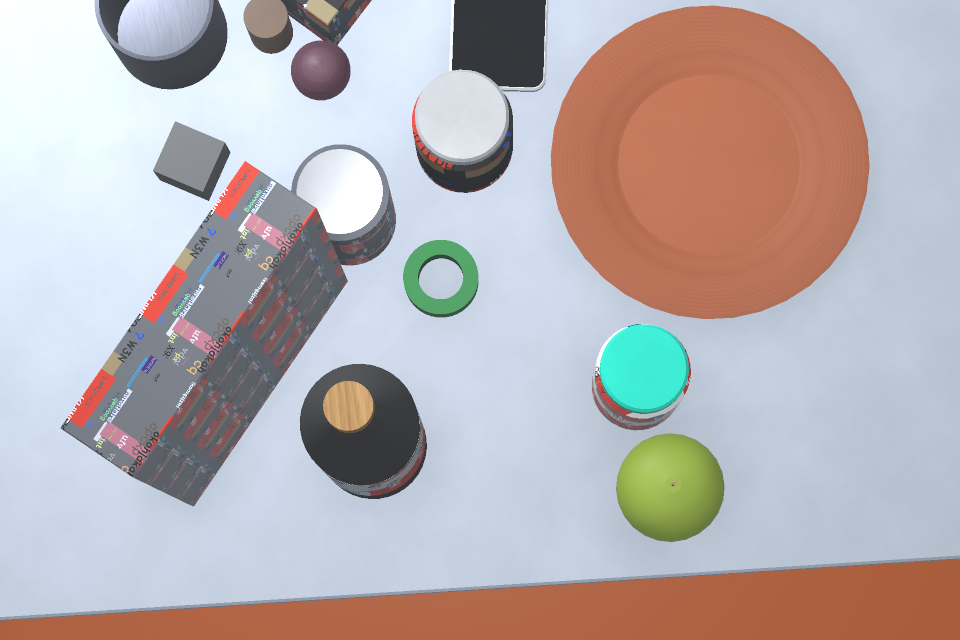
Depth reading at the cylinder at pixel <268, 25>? approx. 1.89m
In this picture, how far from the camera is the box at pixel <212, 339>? approx. 1.60m
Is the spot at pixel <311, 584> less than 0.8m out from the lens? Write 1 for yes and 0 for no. 0
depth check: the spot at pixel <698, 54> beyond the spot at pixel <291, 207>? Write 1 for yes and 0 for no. 1
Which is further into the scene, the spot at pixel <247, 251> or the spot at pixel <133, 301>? the spot at pixel <133, 301>
